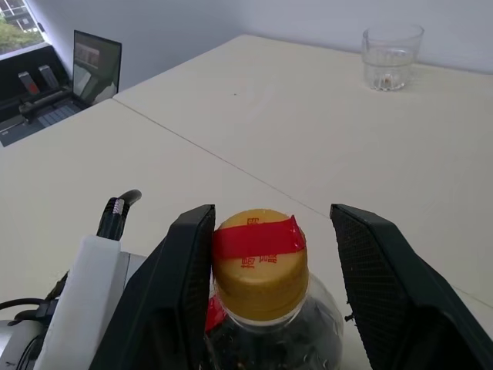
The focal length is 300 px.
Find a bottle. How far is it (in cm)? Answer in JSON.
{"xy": [281, 320], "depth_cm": 8.9}
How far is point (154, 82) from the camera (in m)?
0.658
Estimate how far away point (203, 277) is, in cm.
8.0
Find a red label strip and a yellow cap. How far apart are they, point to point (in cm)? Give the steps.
Red label strip: pixel (269, 238), depth ≈ 8.9 cm
Yellow cap: pixel (263, 288), depth ≈ 8.0 cm
Difference in the image plane ≈ 1.2 cm
Depth difference = 8.9 - 8.0 = 0.9 cm
Total distance = √(difference in the image plane² + depth difference²) = √(1.2² + 0.9²) = 1.5 cm
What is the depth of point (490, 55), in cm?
46.1
